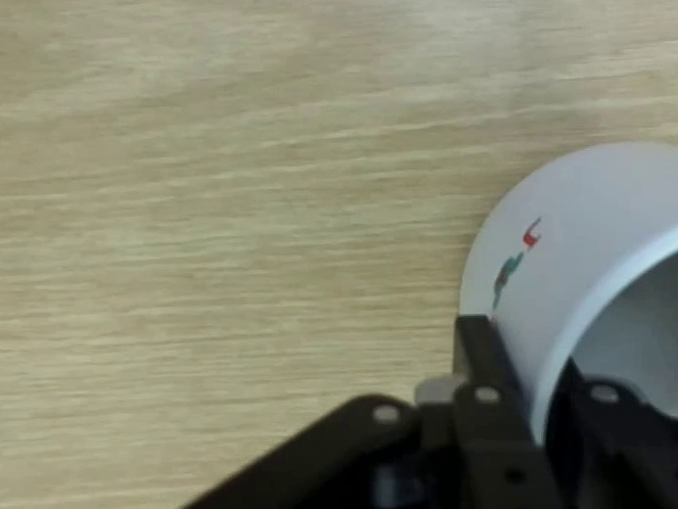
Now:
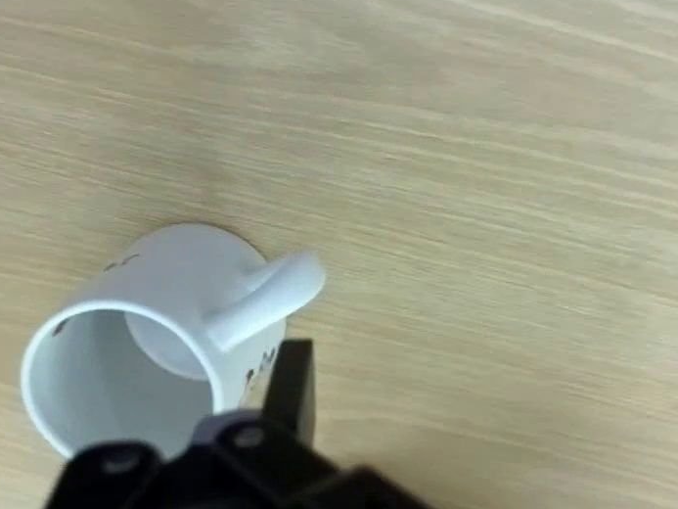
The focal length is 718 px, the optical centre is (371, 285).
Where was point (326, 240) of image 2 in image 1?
[319, 336]
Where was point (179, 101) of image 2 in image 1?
[33, 187]
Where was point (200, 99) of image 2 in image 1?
[64, 174]
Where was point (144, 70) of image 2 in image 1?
out of view
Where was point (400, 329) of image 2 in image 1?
hidden
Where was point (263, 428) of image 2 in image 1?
on the gripper
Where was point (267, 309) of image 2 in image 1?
hidden
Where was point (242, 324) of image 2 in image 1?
out of view
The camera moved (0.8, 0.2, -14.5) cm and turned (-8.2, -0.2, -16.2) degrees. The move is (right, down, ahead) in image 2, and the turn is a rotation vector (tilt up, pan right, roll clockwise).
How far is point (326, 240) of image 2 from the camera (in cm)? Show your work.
In image 1: (319, 336)
Lens distortion: small
Corrected for the turn = (319, 336) rotated by (8.2, 0.2, 16.2) degrees = (324, 218)
Disparity in y = 218 - 240 = -22 px
Pixels from centre = 218 - 285 = -67 px
Depth = (focal length * move down - pixels from centre * move ahead) / disparity = (718 * 0.2 - (-67) * (-14.5)) / (-22) = (143.6 - 971.5) / (-22) = -827.9 / (-22) = 37.6 cm
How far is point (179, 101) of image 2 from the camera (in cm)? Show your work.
In image 1: (33, 187)
Lens distortion: small
Corrected for the turn = (33, 187) rotated by (8.2, 0.2, 16.2) degrees = (80, -14)
Disparity in y = -14 - 101 = -115 px
Pixels from centre = -14 - 285 = -299 px
Depth = (focal length * move down - pixels from centre * move ahead) / disparity = (718 * 0.2 - (-299) * (-14.5)) / (-115) = (143.6 - 4335.5) / (-115) = -4191.9 / (-115) = 36.5 cm
